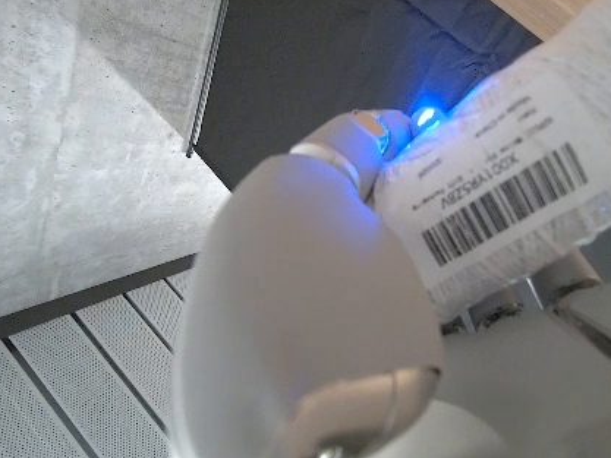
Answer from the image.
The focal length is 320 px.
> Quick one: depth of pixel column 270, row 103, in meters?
1.083 m
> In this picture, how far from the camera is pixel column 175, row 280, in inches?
70.5 in
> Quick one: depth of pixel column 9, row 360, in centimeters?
125.7 cm
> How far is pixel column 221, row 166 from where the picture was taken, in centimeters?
130.8 cm
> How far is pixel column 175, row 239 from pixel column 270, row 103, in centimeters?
96.0 cm
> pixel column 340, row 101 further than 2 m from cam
Nope
